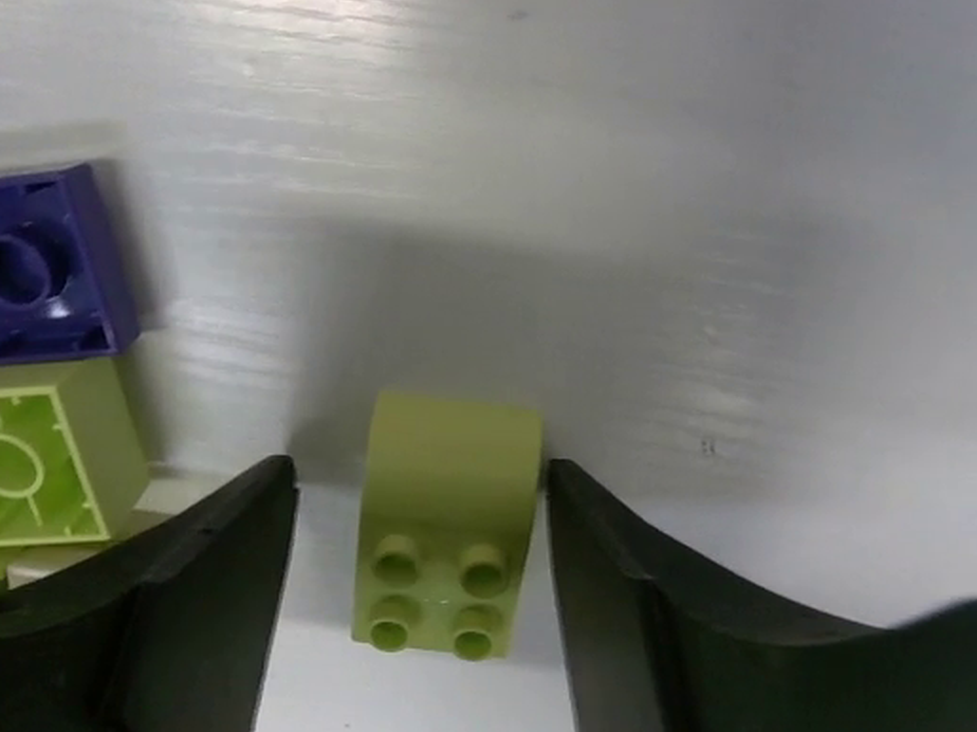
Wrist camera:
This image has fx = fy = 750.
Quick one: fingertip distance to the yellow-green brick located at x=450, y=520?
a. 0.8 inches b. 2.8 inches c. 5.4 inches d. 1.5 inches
a
